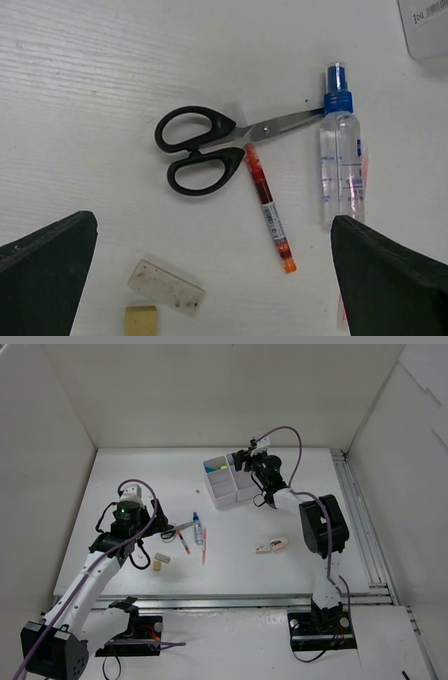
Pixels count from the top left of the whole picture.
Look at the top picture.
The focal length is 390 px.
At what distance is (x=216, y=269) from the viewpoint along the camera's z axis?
0.977 feet

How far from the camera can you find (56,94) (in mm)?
276

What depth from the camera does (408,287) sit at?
86mm

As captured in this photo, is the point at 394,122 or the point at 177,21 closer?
the point at 177,21

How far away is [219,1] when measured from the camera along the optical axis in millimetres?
310

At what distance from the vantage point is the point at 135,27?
29.2 centimetres

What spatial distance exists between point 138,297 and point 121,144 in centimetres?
11.3

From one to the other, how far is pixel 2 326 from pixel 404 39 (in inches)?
14.65

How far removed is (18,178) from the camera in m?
0.27

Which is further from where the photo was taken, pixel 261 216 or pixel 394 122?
pixel 394 122

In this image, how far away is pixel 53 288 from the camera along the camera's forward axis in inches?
4.52

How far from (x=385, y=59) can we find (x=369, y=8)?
4.7 centimetres

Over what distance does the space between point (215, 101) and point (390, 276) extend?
0.749 feet

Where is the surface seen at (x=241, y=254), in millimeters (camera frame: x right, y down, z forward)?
(14, 67, 303)

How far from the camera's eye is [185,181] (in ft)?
0.97

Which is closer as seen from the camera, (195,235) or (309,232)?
(195,235)

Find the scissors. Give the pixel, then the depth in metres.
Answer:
(199, 147), 0.281 metres

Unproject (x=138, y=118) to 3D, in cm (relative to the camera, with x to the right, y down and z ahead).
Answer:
(-6.3, -3.7, 28.9)
